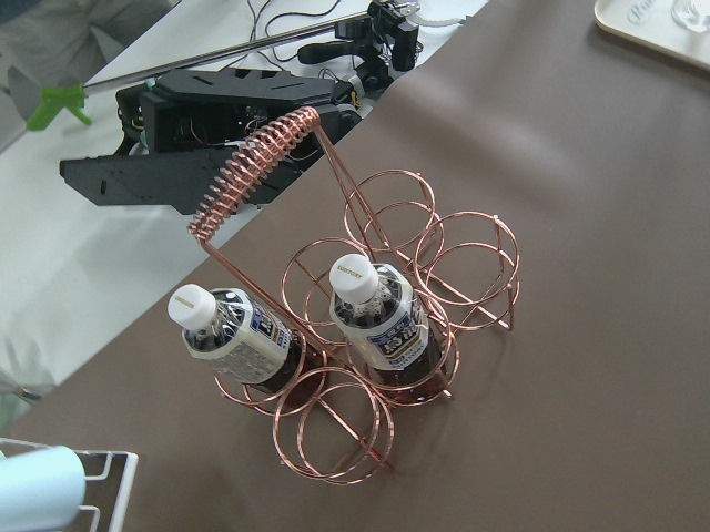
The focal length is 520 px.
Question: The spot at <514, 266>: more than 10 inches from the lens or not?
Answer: yes

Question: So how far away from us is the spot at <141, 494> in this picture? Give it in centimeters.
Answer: 54.5 centimeters

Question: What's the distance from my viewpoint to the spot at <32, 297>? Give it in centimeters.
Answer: 87.2 centimeters

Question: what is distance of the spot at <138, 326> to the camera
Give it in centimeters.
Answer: 64.4 centimeters

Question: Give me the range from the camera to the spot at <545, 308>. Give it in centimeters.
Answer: 50.7 centimeters

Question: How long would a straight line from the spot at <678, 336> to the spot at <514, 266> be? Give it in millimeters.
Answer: 156 millimeters

